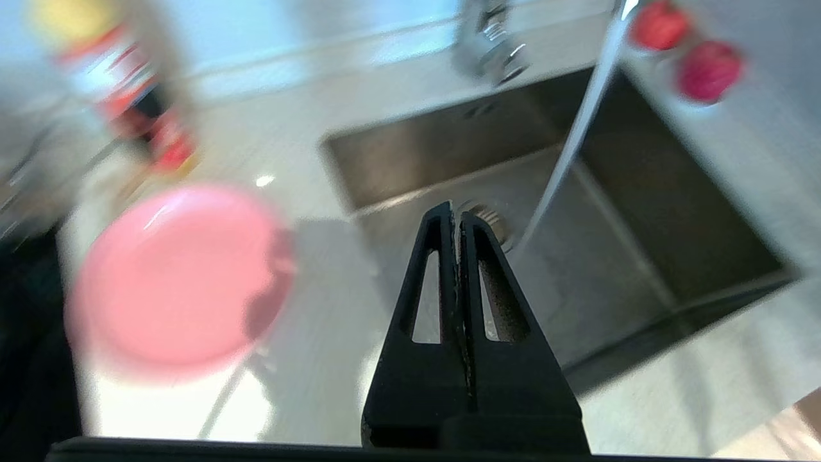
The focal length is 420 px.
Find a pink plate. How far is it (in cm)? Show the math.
Pixel: (174, 275)
Edge pixels: (138, 372), (231, 187)
Apparent span = sqrt((231 - 138)^2 + (372 - 187)^2) = 207 px
Actual span: about 20.9 cm
Distance = focal length * actual span / apparent span = 420 * 20.9 / 207 = 42.4 cm
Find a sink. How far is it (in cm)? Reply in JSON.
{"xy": [692, 212], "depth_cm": 65.7}
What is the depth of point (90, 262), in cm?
40.9
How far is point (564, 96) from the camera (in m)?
0.712
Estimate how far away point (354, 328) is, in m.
0.431
